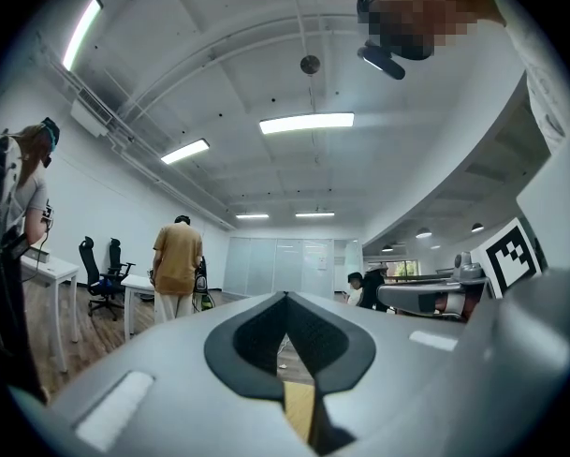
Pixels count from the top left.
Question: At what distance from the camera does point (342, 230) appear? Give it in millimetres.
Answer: 2978mm

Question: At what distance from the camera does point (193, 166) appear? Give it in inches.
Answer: 71.7in

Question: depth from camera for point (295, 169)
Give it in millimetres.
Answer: 1897mm

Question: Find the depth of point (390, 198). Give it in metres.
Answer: 2.070m

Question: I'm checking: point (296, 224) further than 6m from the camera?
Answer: no

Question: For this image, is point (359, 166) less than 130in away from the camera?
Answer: yes

